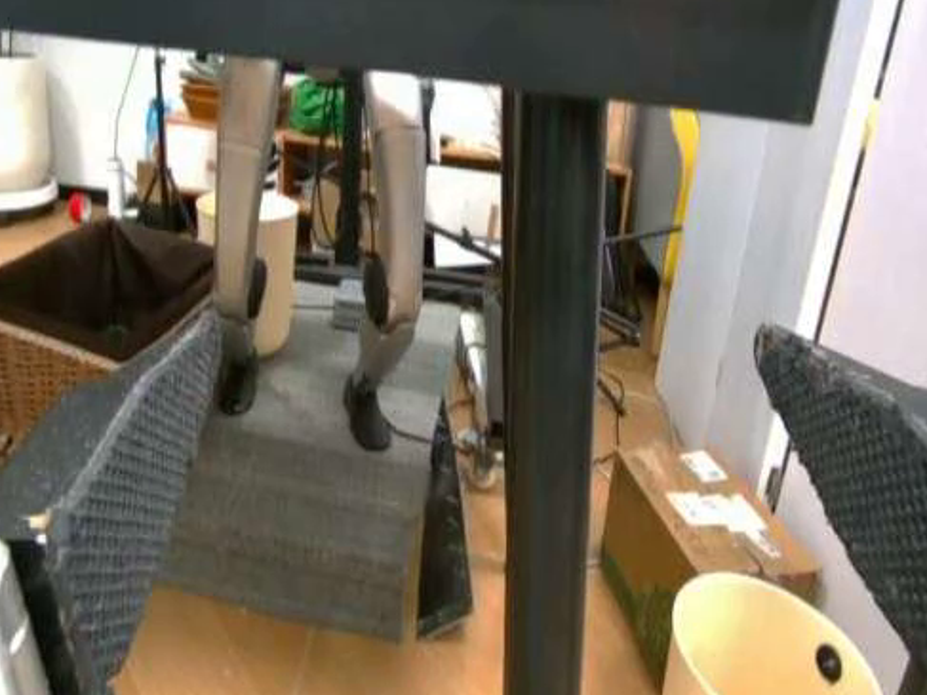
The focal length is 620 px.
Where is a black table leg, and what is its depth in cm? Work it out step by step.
Position in the image: (552, 435)
Edge pixels: (505, 414), (592, 414)
Apparent span = 592 − 505 = 87 px
Actual span ≈ 4.7 cm
Distance = focal length × actual span / apparent span = 620 × 4.7 / 87 = 33.5 cm
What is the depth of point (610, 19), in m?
0.221
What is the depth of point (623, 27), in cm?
22.2
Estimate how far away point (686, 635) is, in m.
0.788
